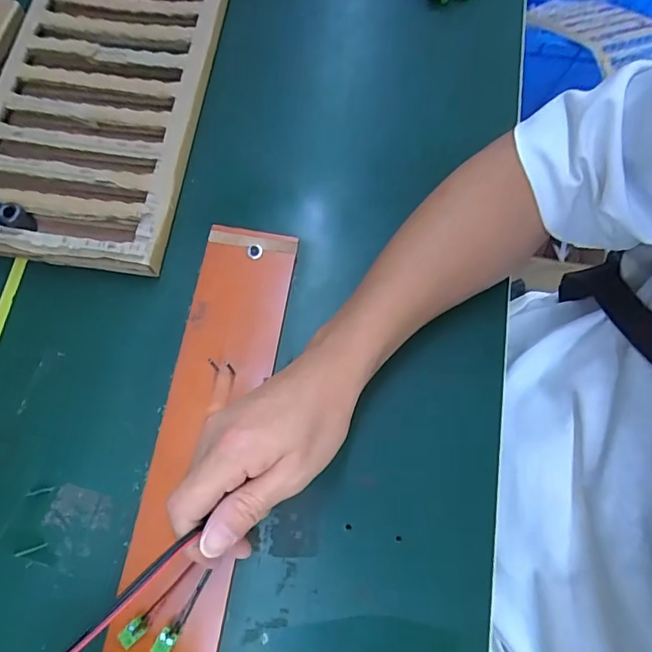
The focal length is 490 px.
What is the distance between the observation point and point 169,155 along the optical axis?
404mm

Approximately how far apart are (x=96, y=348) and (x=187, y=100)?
0.761 feet

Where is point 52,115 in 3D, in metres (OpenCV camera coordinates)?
(-0.237, -0.181, 0.413)

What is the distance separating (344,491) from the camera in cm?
34.9

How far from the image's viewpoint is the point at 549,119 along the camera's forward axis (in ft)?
1.151

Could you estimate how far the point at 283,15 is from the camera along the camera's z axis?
50.2 cm

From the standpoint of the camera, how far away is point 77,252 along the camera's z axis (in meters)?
0.373

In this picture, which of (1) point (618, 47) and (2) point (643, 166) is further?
(1) point (618, 47)

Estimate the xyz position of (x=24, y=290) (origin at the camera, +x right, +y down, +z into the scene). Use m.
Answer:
(-0.245, -0.028, 0.382)

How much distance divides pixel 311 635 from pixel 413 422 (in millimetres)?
159

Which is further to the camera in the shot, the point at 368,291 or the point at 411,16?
the point at 411,16

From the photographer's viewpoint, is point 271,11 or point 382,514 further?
point 271,11

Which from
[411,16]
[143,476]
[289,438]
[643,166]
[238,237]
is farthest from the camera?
[411,16]

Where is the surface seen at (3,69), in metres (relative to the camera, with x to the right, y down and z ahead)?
(-0.297, -0.235, 0.436)

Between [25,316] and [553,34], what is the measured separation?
923mm

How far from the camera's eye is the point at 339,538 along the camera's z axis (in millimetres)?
340

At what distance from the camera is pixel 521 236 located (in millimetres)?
352

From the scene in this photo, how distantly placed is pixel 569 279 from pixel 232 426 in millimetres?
372

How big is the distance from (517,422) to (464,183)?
0.196m

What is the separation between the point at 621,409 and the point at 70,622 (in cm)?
37.6

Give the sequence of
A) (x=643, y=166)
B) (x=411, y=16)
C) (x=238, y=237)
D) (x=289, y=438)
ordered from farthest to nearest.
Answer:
(x=411, y=16), (x=238, y=237), (x=643, y=166), (x=289, y=438)

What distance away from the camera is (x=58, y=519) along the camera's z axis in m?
0.330

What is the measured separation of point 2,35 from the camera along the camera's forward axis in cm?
43.7
